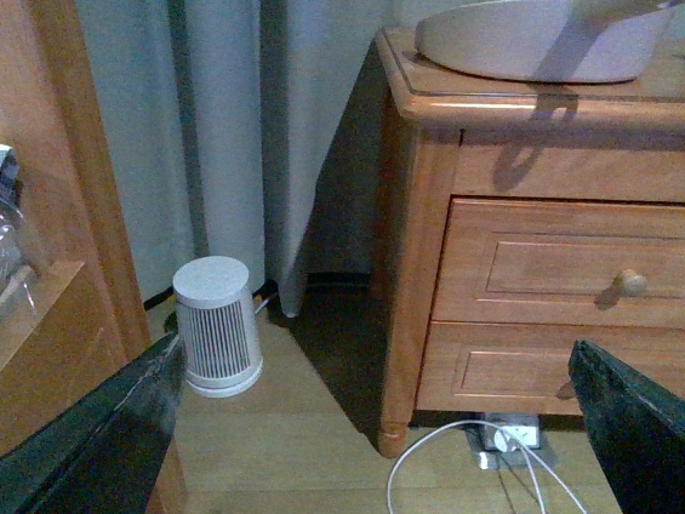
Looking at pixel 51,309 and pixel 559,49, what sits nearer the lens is pixel 51,309.
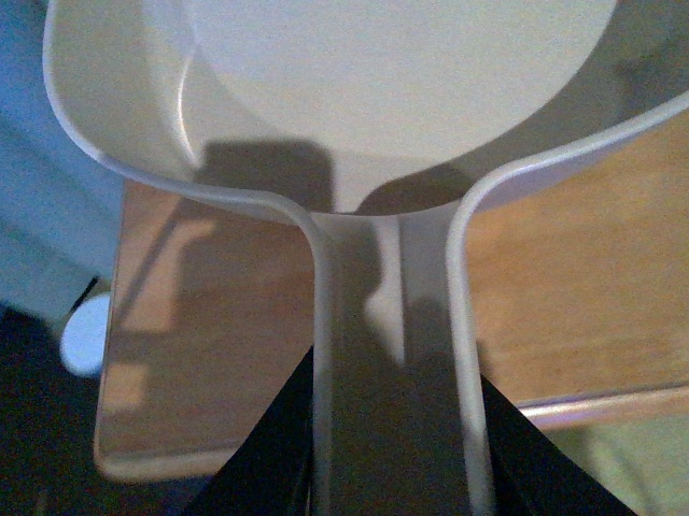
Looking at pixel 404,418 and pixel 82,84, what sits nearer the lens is pixel 404,418.
